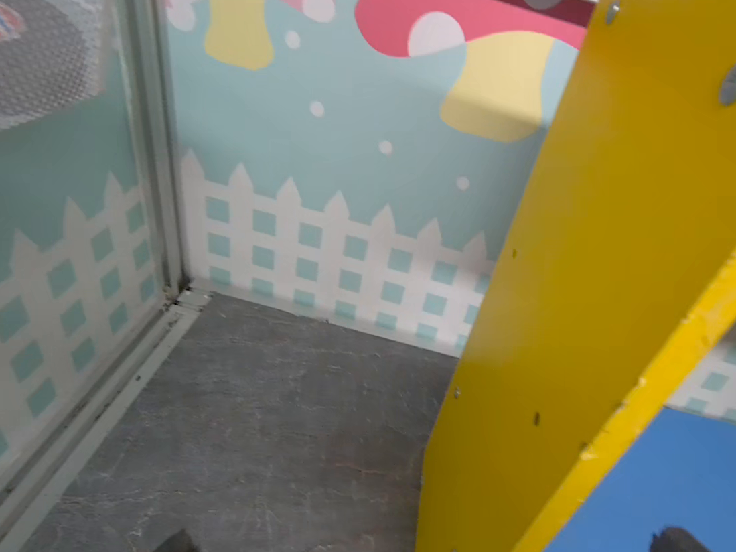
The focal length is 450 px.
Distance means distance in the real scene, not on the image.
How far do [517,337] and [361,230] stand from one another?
358mm

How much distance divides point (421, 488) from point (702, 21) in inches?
16.31

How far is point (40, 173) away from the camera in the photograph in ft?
1.413

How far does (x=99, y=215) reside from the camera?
0.510 m

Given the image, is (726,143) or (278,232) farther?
(278,232)

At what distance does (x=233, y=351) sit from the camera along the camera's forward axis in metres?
0.548

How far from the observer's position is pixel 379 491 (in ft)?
1.421

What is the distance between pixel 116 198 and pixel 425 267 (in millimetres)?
357

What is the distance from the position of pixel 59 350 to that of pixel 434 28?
18.96 inches

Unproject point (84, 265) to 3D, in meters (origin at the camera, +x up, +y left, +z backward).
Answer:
(0.008, 0.288, -0.506)

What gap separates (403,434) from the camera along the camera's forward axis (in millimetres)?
488

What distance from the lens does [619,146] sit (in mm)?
168

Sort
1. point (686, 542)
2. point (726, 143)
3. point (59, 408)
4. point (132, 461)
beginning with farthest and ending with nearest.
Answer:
point (59, 408) > point (132, 461) > point (726, 143) > point (686, 542)

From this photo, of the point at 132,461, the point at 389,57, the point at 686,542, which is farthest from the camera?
the point at 389,57

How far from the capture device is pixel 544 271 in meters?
0.222

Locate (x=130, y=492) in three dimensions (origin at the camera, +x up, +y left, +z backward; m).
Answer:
(-0.177, 0.203, -0.408)

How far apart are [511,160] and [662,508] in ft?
1.142

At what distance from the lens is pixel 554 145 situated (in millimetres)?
255

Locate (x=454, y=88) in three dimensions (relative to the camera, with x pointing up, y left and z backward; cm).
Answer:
(18.0, -9.3, -47.0)

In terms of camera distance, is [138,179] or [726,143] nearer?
[726,143]

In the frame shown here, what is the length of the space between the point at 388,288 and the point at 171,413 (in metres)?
0.290

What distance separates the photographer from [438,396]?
0.535 meters

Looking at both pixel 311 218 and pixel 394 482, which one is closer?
pixel 394 482
